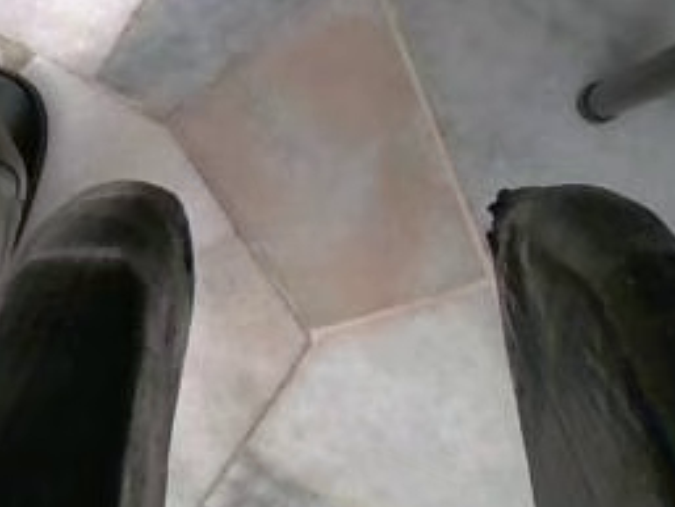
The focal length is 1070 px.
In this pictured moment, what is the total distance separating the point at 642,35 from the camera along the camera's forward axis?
26.03 inches

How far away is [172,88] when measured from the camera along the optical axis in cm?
62.3

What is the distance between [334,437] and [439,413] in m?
0.07

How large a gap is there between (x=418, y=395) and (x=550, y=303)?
608 mm

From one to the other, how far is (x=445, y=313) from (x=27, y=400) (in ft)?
2.04

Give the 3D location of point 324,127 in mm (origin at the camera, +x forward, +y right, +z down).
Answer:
(642, -9, -77)

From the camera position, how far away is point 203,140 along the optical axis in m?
0.63

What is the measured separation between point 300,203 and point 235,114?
68 mm

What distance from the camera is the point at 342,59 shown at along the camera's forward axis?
635 millimetres

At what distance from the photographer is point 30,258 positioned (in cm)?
7.6

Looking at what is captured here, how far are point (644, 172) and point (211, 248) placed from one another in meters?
0.28

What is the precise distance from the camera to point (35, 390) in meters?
0.06

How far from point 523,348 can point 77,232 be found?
40 mm

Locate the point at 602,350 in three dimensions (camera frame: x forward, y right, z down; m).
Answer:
(0.074, 0.018, 0.006)

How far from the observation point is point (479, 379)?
2.260 ft

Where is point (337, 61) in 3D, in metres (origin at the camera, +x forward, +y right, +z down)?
(0.635, -0.001, -0.116)

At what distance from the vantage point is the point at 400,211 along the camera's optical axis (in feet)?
2.17

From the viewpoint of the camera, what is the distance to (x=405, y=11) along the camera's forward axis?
0.64m
